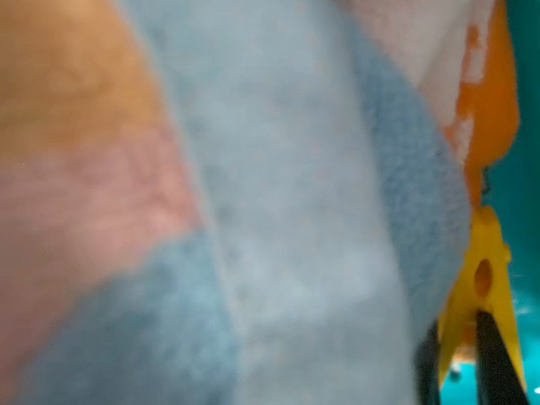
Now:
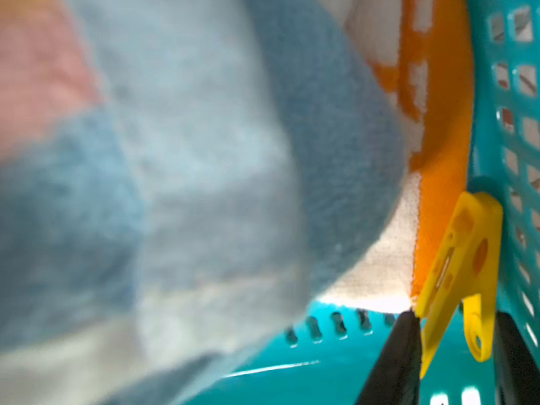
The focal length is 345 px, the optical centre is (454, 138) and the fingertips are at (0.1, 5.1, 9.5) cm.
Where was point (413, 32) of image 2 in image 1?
[466, 84]
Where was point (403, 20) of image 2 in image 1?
[461, 76]
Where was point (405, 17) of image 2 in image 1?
[463, 71]
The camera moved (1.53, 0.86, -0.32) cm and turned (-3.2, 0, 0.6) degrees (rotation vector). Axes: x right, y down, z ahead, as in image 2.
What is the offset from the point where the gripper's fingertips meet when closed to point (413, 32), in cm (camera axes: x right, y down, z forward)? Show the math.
Same point in image 1: (466, 84)
Lens distortion: small
Without the rotation = (466, 84) rotated by (3.2, 0, -0.6) degrees = (465, 64)
Parallax in x = 465 - 413 = 52 px
Pixels from centre = 465 - 454 = 11 px
Depth = (focal length * move right - pixels from centre * move ahead) / parallax = (345 * 1.53 - 11 * (-0.32)) / 52 = (527.85 - (-3.52)) / 52 = 531.37 / 52 = 10.2 cm
Right of the camera ≈ -1.2 cm
Down from the camera ≈ -2.9 cm
From the fingertips = (right, down, depth) - fingertips = (-1.2, -2.9, 10.2) - (0.1, 5.1, 9.5) = (-1.3, -8.0, 0.7) cm
If I closed now, would that point be between the fingertips? no
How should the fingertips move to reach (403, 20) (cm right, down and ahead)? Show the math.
Same point in image 1: (461, 76)
Lens distortion: small
Without the rotation = (461, 76) rotated by (3.2, 0, -0.6) degrees = (460, 56)
Parallax in x = 460 - 403 = 57 px
Pixels from centre = 460 - 454 = 6 px
Depth = (focal length * move right - pixels from centre * move ahead) / parallax = (345 * 1.53 - 6 * (-0.32)) / 57 = (527.85 - (-1.92)) / 57 = 529.77 / 57 = 9.3 cm
Right of the camera ≈ -1.4 cm
Down from the camera ≈ -2.9 cm
From the fingertips = (right, down, depth) - fingertips = (-1.4, -2.9, 9.3) - (0.1, 5.1, 9.5) = (-1.5, -8.0, -0.2) cm
If I closed now, would that point be between the fingertips? no
